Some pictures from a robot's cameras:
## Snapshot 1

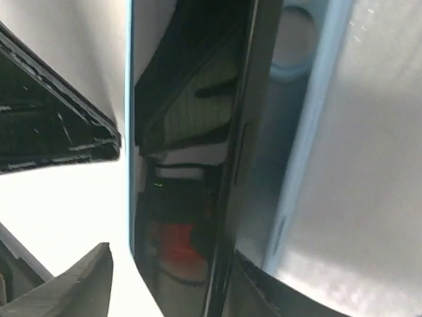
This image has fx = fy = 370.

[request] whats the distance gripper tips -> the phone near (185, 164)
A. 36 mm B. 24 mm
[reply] A
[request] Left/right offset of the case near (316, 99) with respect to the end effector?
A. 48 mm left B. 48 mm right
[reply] B
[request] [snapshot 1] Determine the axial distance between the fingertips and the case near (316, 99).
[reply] 16 mm
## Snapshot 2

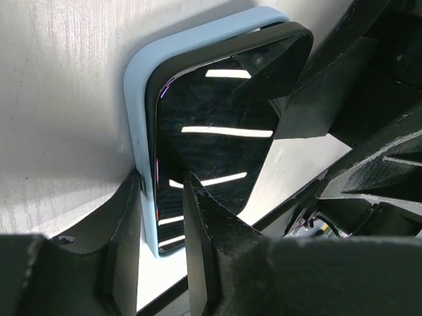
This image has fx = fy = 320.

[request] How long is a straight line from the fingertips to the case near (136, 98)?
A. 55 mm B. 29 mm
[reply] A
